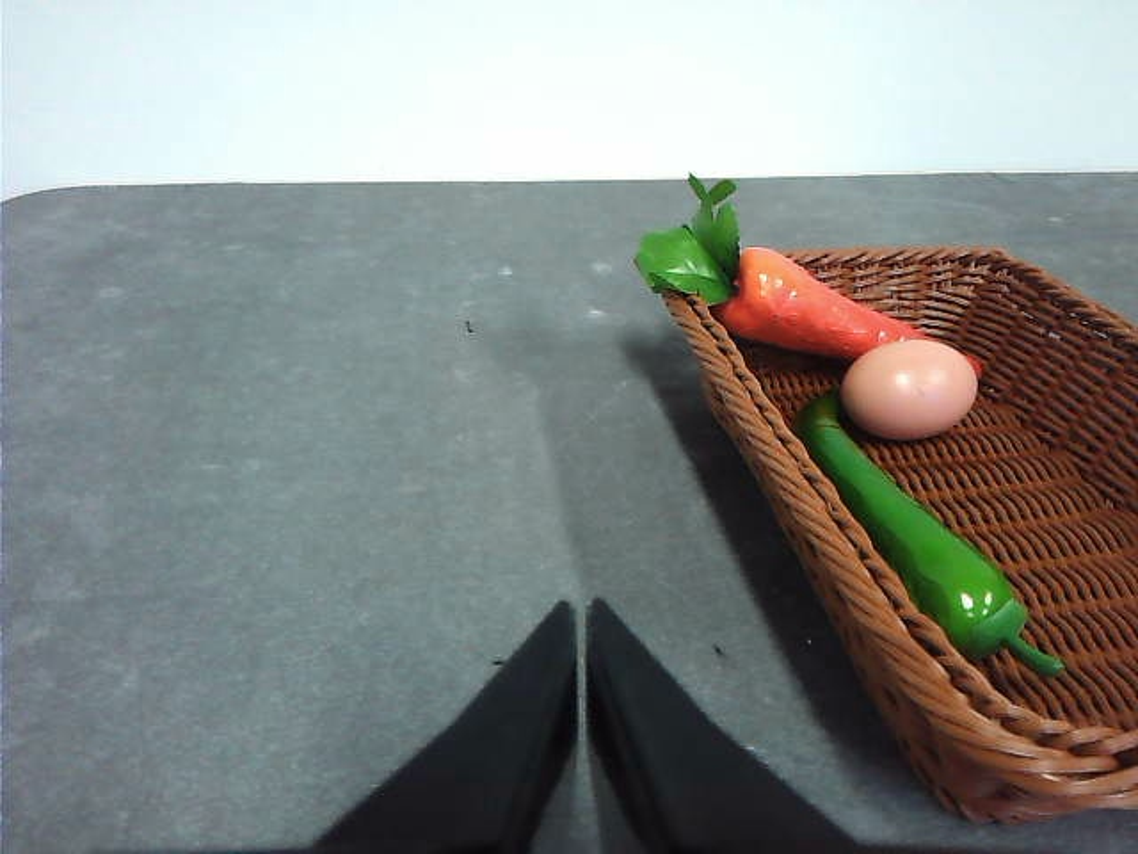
> Before I do anything, I need to know how wide the egg is.
5.7 cm
> Calculate the distance from the egg at x=907, y=390 to the green pepper at x=953, y=582.
11.9 cm
